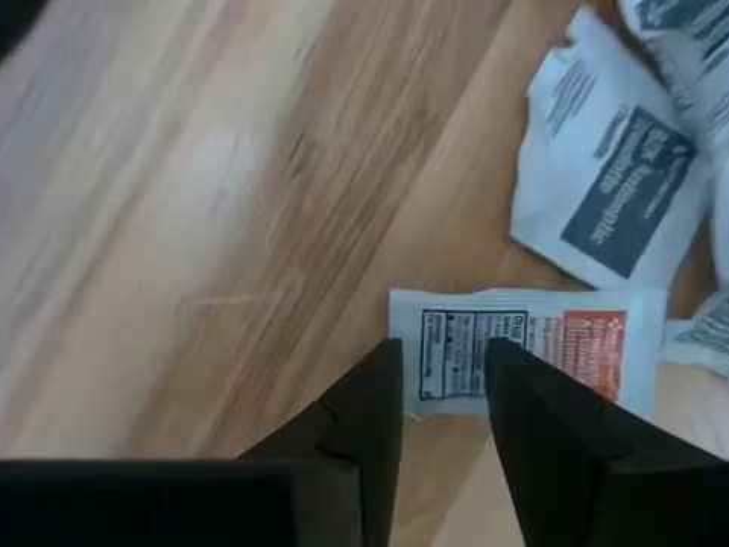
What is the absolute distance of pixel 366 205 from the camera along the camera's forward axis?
10.1cm

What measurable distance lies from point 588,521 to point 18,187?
4.33 inches

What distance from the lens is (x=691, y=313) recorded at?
4.13 inches

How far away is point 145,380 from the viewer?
99 mm

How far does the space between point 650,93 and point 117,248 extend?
0.112 metres

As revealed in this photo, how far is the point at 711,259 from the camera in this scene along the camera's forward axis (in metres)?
0.104

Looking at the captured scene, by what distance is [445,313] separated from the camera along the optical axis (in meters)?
0.103

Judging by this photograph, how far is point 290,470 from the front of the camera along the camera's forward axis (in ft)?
0.115

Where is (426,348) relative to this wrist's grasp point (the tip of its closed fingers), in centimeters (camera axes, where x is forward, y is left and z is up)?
(-0.5, 0.6, 0.4)

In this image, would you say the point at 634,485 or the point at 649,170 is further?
the point at 649,170

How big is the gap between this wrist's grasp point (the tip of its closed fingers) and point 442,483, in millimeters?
26

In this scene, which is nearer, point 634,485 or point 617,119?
point 634,485

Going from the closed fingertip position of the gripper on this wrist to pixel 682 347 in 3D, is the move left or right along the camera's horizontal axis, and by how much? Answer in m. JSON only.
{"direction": "right", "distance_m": 0.050}

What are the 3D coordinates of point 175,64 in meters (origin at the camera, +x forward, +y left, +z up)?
(0.097, 0.036, 0.040)

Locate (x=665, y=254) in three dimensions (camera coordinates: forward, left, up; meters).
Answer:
(0.102, -0.066, 0.004)

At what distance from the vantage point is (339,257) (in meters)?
0.101

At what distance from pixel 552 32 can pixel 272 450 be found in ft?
0.321

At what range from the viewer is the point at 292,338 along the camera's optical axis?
10.1 cm

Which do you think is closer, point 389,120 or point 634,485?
point 634,485

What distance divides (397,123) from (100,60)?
0.057 metres

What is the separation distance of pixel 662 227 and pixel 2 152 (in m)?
0.132

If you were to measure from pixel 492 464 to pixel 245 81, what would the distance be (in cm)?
9.5

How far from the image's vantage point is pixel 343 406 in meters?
0.073

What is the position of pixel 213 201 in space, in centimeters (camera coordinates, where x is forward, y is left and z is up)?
(9.9, 2.9, 1.4)

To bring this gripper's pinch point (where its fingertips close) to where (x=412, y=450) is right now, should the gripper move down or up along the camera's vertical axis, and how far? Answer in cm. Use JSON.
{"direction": "down", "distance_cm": 1.7}
